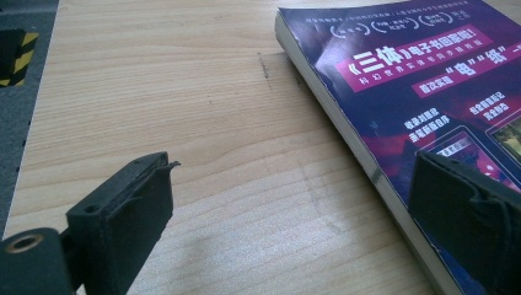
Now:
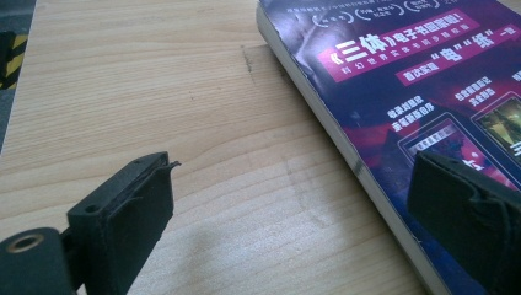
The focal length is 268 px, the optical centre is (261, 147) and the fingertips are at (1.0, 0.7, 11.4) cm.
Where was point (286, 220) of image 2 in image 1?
[303, 225]
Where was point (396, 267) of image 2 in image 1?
[410, 275]
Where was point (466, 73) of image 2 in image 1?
[480, 87]
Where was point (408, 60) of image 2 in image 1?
[424, 73]
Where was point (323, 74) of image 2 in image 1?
[342, 83]
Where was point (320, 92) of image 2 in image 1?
[339, 101]
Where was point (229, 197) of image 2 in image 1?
[246, 200]
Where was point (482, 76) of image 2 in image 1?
[496, 91]
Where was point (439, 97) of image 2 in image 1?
[454, 110]
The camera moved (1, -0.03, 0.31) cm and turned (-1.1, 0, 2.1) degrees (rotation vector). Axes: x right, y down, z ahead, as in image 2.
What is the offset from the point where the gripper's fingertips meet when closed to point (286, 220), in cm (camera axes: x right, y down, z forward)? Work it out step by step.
In image 1: (303, 225)
Lens distortion: small
Corrected for the turn = (303, 225) rotated by (1.1, 0, -2.1) degrees = (305, 218)
Shift in x = 305 - 286 = 19 px
Pixels from centre = 305 - 261 = 44 px
Depth = (focal length * move right - pixels from centre * move ahead) / shift = (268 * 1 - 44 * 0.31) / 19 = (268 - 13.64) / 19 = 254.36 / 19 = 13.4 cm
Right of the camera = (x - centre x) * depth / focal length = (286 - 261) * 13.4 / 268 = 1.2 cm
Down from the camera = (y - centre y) * depth / focal length = (220 - 147) * 13.4 / 268 = 3.7 cm
From the fingertips = (right, down, depth) - fingertips = (1.2, 3.7, 13.4) - (1.0, 0.7, 11.4) = (0.2, 3.0, 2.0) cm
Would closing now pinch that exact spot? no
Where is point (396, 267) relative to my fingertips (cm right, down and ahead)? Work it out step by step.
In image 1: (410, 275)
Lens distortion: small
Corrected for the turn = (410, 275) rotated by (1.1, 0, -2.1) degrees = (413, 263)
Shift in x = 413 - 396 = 17 px
Pixels from centre = 413 - 261 = 152 px
Depth = (focal length * move right - pixels from centre * move ahead) / shift = (268 * 1 - 152 * 0.31) / 17 = (268 - 47.12) / 17 = 220.88 / 17 = 13.0 cm
Right of the camera = (x - centre x) * depth / focal length = (396 - 261) * 13.0 / 268 = 6.5 cm
Down from the camera = (y - centre y) * depth / focal length = (267 - 147) * 13.0 / 268 = 5.8 cm
From the fingertips = (right, down, depth) - fingertips = (6.5, 5.8, 13.0) - (1.0, 0.7, 11.4) = (5.5, 5.1, 1.6) cm
Would closing now pinch that exact spot? no
